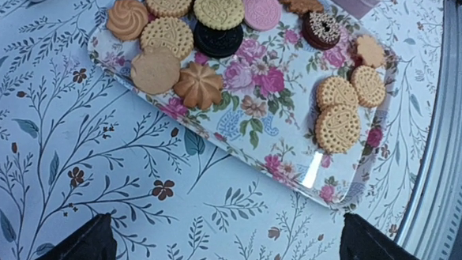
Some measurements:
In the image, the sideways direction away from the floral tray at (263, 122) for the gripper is left.
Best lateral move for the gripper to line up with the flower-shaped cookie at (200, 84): left.
